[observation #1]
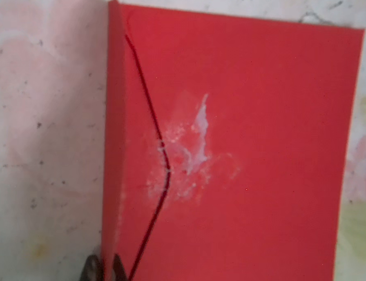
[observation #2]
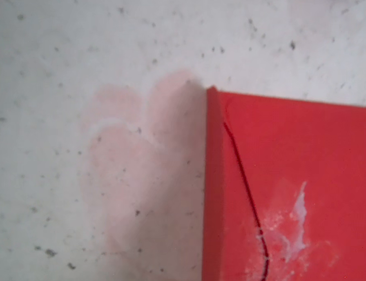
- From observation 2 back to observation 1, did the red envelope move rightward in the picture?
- no
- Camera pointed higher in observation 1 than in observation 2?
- no
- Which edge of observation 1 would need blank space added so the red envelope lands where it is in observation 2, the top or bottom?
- top
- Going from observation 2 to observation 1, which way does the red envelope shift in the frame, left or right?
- left
